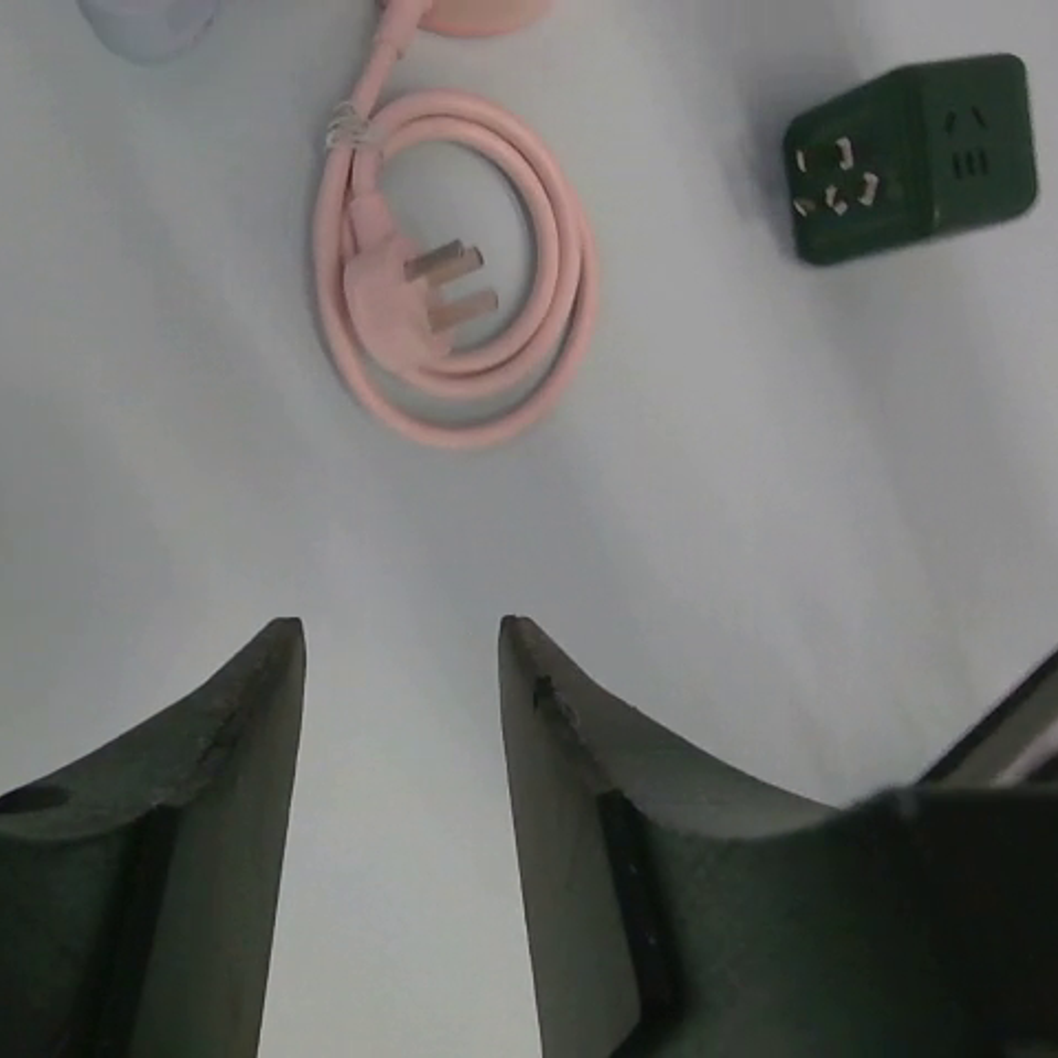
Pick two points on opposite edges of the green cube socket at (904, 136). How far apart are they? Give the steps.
Real span: about 5.6 cm
Opposite edges: (889, 72), (930, 239)
Span in the image = sqrt((930 - 889)^2 + (239 - 72)^2) = 172 px
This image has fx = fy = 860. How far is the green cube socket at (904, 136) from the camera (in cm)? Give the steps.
Distance from the camera = focal length * real span / span in the image = 860 * 5.6 / 172 = 28.0 cm
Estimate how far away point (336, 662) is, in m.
0.271
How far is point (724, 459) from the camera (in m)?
0.321
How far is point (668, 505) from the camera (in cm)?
31.3
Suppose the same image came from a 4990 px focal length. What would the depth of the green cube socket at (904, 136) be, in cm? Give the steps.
Distance from the camera = focal length * real span / span in the image = 4990 * 5.6 / 172 = 162.5 cm
